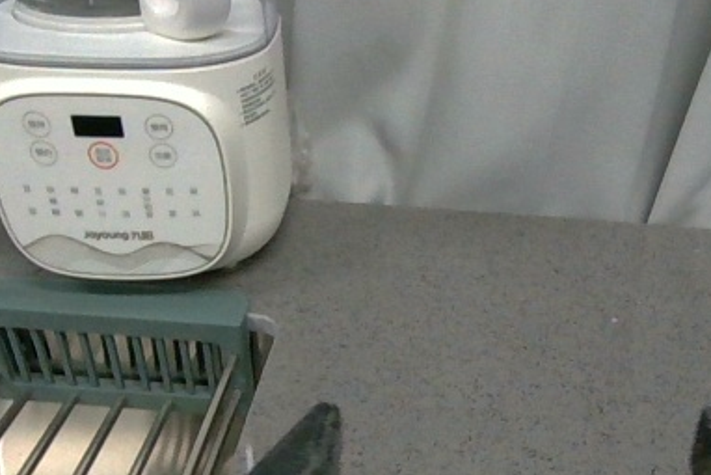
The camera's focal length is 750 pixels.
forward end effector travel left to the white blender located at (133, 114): 36.7 centimeters
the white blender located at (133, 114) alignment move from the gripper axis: 19.7 centimeters to the left and 6.6 centimeters down
